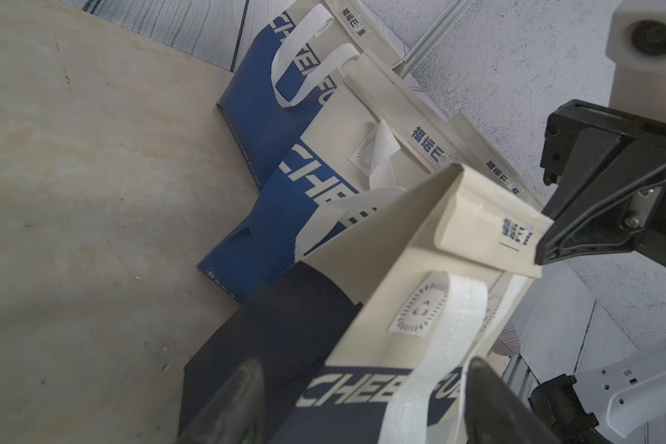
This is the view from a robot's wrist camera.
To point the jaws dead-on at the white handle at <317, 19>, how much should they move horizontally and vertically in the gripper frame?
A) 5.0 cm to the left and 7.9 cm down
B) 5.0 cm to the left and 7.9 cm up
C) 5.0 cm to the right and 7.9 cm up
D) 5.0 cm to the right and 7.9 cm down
B
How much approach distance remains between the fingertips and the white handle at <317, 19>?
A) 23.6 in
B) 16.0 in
B
